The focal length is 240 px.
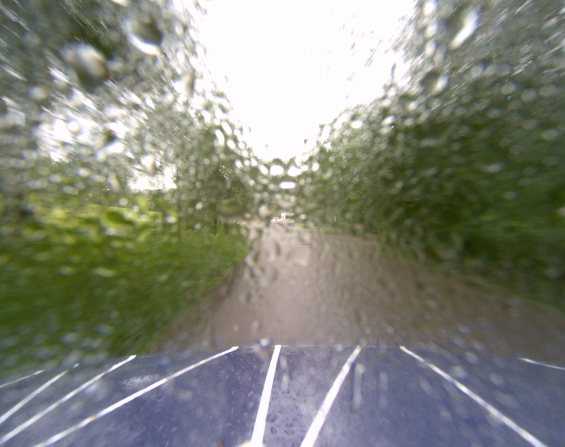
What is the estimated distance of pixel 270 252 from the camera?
1246 centimetres

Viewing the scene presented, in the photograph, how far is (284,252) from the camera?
40.2 ft

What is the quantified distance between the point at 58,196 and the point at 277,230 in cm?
2110

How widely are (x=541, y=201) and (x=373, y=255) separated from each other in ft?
25.1

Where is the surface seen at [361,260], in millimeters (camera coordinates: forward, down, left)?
(9618, 1472, -3115)

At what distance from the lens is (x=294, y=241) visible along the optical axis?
16986 mm

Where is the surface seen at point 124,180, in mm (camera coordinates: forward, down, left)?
(5167, -915, 3416)

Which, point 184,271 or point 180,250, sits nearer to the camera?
point 184,271

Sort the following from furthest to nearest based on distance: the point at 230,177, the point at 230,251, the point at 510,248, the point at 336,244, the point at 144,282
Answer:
the point at 336,244 > the point at 230,177 > the point at 230,251 > the point at 144,282 > the point at 510,248

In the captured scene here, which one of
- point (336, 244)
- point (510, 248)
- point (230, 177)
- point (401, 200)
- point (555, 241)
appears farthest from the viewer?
point (336, 244)

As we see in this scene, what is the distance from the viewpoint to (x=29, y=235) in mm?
6380

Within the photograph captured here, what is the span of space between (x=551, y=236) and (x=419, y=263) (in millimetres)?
4235

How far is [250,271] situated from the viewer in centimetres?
837

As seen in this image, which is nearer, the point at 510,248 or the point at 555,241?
the point at 555,241

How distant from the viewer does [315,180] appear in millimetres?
26418

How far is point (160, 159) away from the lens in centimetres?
425

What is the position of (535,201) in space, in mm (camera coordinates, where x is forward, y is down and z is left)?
(3795, -341, -3890)

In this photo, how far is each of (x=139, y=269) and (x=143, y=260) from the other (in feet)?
1.61

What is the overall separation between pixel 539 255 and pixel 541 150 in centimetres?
159

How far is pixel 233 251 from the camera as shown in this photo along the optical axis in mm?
11837

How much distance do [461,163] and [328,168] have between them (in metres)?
17.3

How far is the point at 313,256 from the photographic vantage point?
35.4 ft
